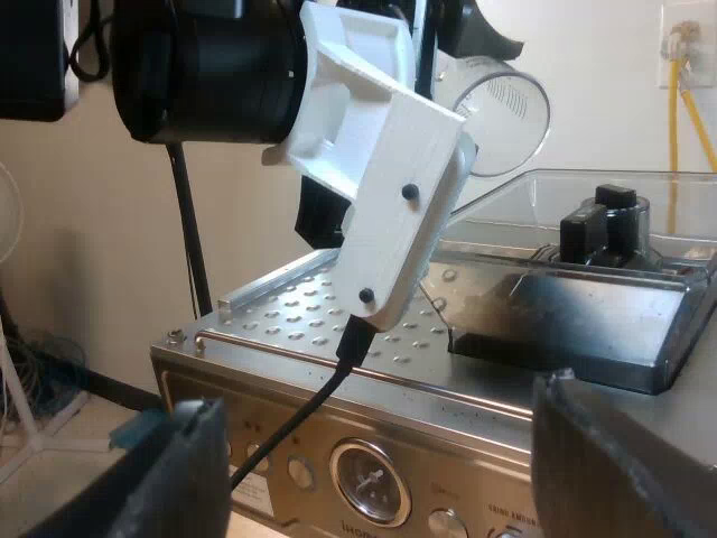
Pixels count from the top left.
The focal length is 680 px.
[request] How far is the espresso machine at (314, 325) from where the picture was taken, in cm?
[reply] 38.5 cm
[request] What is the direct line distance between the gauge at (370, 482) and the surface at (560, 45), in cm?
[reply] 94.3 cm
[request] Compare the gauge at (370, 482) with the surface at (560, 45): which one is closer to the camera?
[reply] The gauge at (370, 482)
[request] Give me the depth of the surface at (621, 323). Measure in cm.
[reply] 28.7 cm
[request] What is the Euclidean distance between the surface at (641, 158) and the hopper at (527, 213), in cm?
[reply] 74.5 cm
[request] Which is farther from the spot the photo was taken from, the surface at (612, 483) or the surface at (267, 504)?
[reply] The surface at (267, 504)
